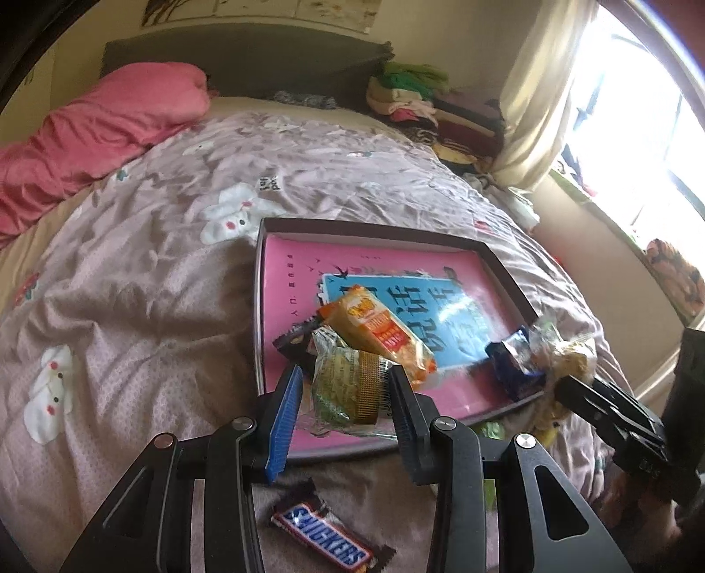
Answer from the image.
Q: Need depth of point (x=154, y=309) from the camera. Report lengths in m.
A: 0.174
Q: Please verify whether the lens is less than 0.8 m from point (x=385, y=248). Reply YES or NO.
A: YES
